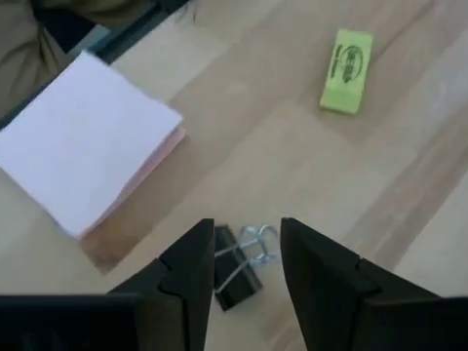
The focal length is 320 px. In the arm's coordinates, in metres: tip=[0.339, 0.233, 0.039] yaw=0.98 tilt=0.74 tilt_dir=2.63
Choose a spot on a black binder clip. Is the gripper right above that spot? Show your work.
Black binder clip: pixel (234, 275)
Going straight down, the gripper lands at: (244, 249)
Offset right in the image ≈ -0.005 m
Offset up in the image ≈ -0.012 m
Image right, in the arm's axes = (cos(yaw), sin(yaw)) = (cos(0.98), sin(0.98)) = (0.557, 0.830)
Image up, in the arm's axes = (-sin(yaw), cos(yaw)) = (-0.830, 0.557)
Move = offset right · image right + offset up · image up = -0.005 · (0.557, 0.830) + (-0.012) · (-0.830, 0.557) = (0.007, -0.011) m
Target = tip + move = (0.339, 0.233) + (0.007, -0.011) = (0.346, 0.222) m
Distance to move = √(0.007² + (-0.011)²) = 0.013 m
Lined up (within 0.02 m)? 0.013 < 0.02, so yes
